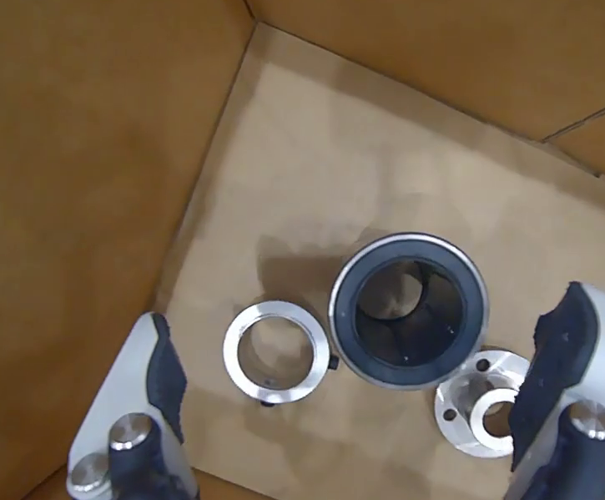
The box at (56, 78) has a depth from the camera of 10 centimeters.
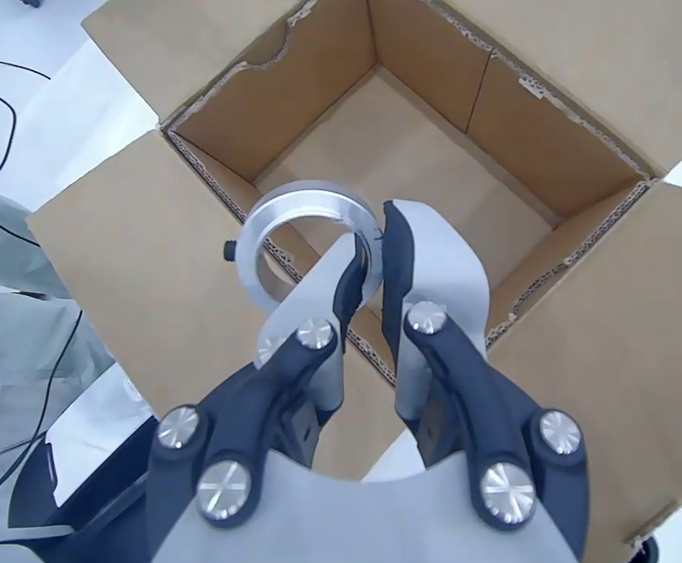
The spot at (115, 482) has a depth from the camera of 76 centimeters.
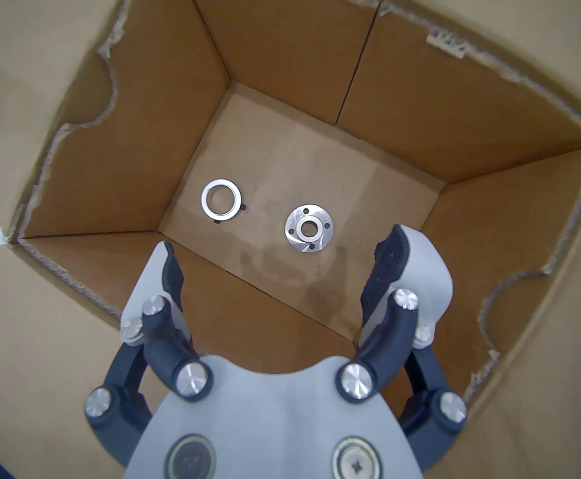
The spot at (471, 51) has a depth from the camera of 10 centimeters.
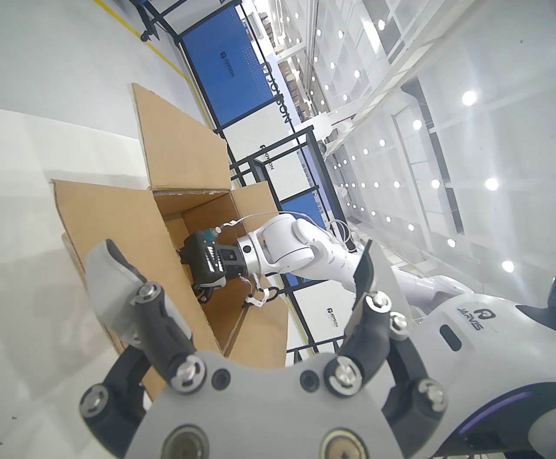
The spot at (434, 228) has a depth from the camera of 507 centimeters.
